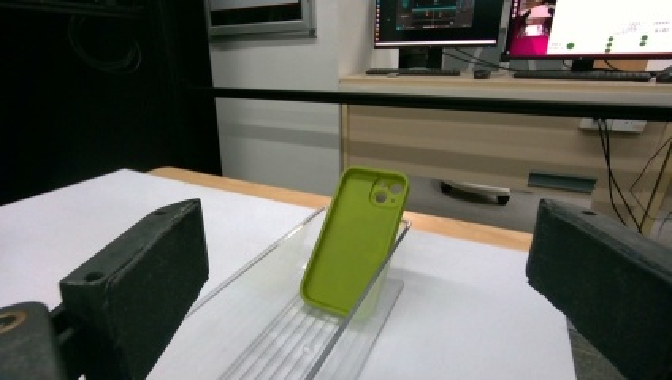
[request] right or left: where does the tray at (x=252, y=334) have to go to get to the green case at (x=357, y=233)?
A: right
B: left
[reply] A: right
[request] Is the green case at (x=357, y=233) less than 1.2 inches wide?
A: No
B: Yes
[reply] A: No
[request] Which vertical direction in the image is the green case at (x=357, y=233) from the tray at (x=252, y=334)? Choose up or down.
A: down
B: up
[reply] B: up
